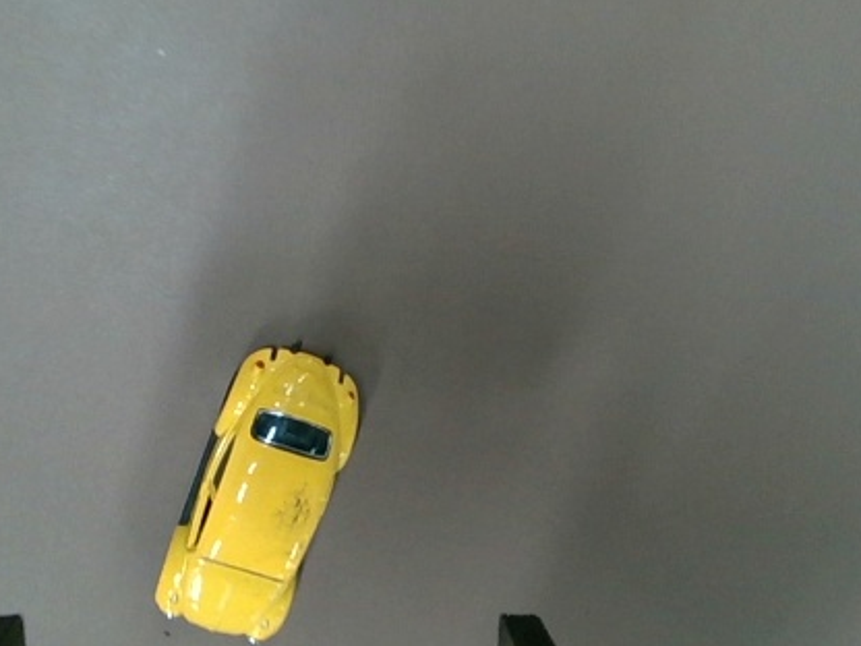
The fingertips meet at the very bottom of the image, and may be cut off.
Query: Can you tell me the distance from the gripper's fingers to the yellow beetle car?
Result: It measures 93 mm.
